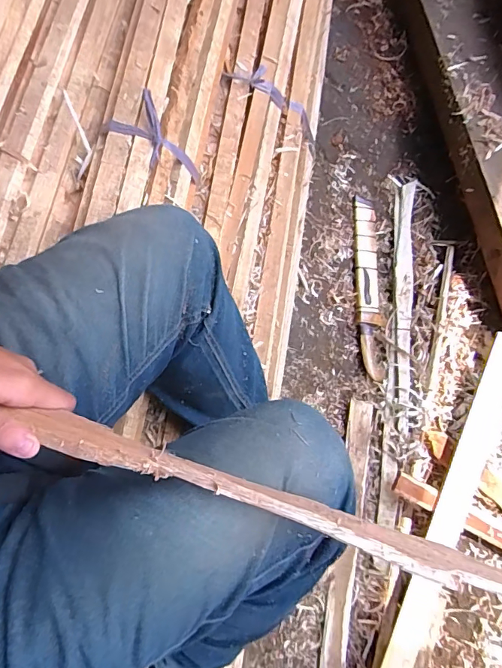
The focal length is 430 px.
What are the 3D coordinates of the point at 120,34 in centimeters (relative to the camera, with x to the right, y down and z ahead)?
(-21.3, -49.0, 69.5)

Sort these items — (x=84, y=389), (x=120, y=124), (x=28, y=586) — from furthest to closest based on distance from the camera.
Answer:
(x=120, y=124), (x=84, y=389), (x=28, y=586)

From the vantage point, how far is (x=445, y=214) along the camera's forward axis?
116.8 centimetres

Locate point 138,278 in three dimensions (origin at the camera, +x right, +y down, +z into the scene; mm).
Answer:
(-110, -54, 418)

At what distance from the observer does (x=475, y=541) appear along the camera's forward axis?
0.864 m

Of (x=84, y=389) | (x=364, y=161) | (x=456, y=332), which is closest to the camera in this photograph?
(x=84, y=389)

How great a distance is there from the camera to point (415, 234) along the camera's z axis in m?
1.125

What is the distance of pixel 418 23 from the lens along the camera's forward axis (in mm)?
1190

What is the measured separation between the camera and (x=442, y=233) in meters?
1.148

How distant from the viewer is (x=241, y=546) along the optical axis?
307 mm

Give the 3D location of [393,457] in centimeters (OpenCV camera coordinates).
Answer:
(31.8, 27.6, 95.1)

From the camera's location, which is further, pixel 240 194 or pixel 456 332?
pixel 456 332

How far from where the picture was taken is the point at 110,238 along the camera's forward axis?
422 millimetres

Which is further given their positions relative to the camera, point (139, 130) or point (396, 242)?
point (396, 242)

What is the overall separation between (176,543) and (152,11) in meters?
0.730

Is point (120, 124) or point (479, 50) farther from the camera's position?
point (479, 50)

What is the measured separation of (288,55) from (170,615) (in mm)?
905

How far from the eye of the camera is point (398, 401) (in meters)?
0.974

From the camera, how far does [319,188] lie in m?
1.082

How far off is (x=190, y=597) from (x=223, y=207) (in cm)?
58.0

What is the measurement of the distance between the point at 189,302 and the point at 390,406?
0.678m

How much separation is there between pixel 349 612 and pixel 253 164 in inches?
36.12

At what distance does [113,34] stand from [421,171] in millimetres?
875
